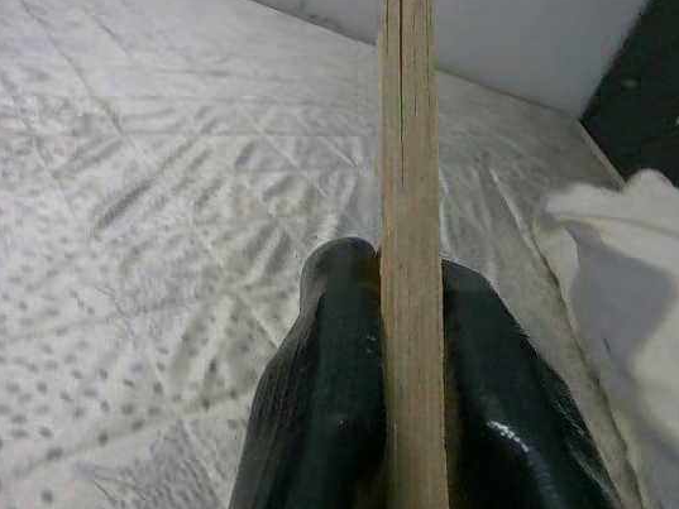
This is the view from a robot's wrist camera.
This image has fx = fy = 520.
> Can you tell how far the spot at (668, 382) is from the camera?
42 centimeters or so.
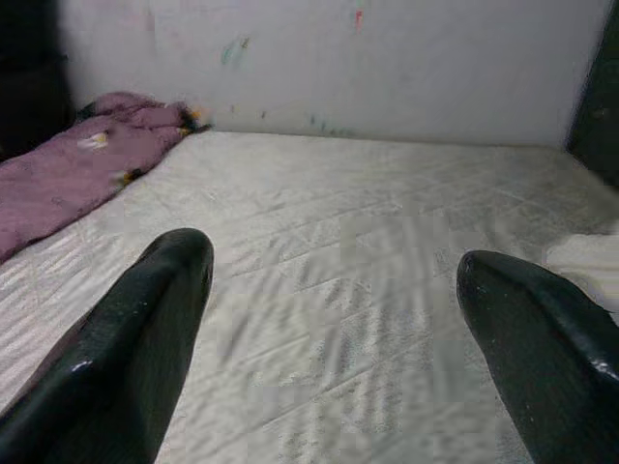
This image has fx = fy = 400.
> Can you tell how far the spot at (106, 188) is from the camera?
104 centimeters or so.
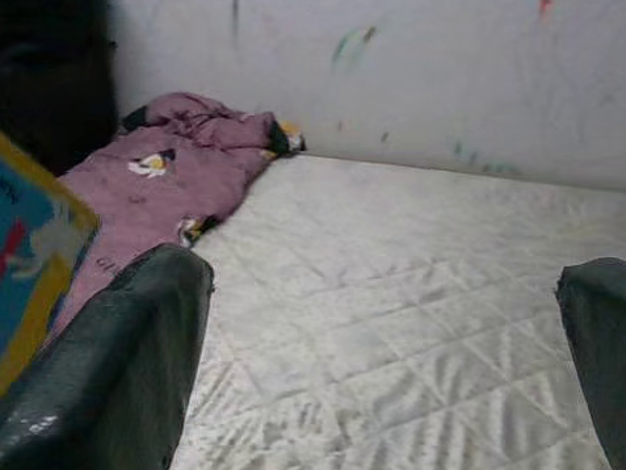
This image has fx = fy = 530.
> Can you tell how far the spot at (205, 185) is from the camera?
119 centimeters or so.
